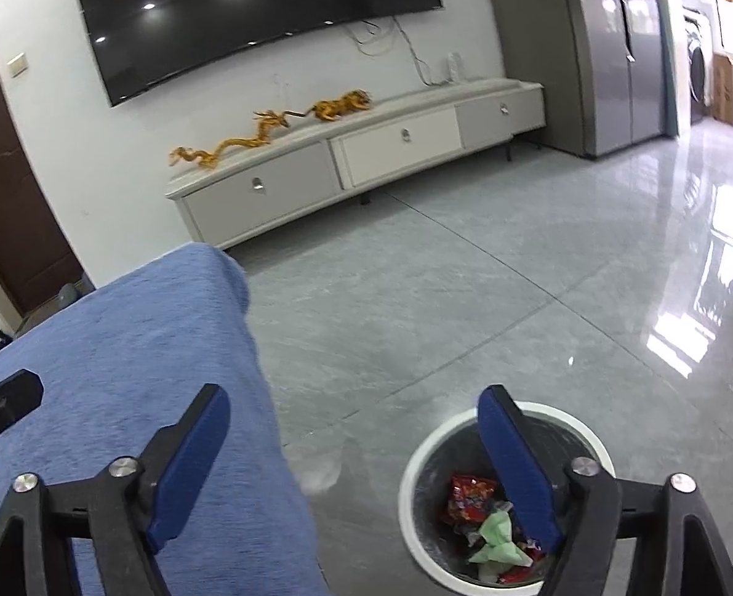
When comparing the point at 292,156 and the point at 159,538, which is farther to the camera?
the point at 292,156

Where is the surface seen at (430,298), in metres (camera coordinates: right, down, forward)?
(0.179, 0.003, 1.052)

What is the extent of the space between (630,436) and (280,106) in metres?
1.644

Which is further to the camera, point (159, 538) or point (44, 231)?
point (44, 231)

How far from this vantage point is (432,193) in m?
1.614

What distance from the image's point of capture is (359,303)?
1.106 metres

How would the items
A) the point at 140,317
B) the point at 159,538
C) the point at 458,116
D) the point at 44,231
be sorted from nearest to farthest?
the point at 159,538, the point at 140,317, the point at 458,116, the point at 44,231

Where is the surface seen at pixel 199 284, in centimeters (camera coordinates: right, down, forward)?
(-20.6, -1.6, 43.7)

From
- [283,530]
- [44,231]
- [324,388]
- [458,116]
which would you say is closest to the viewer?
[283,530]

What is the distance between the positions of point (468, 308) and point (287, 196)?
2.665ft

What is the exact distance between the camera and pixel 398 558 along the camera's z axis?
52.5 centimetres

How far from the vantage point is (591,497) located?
0.063 m

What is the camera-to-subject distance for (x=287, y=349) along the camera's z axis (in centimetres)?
101.2

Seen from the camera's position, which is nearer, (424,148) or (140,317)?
(140,317)

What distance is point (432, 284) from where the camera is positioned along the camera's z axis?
1.102 meters

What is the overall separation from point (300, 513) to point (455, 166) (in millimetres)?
1834

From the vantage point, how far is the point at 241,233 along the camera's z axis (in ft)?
4.504

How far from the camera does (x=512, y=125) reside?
162.6cm

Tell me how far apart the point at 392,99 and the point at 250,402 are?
1625 millimetres

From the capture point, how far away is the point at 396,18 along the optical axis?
1.422 metres

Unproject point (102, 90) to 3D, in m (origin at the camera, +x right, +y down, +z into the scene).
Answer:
(-1.060, -0.834, 1.079)

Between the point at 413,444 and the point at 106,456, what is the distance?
0.577 m

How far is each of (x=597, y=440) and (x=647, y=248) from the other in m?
0.967
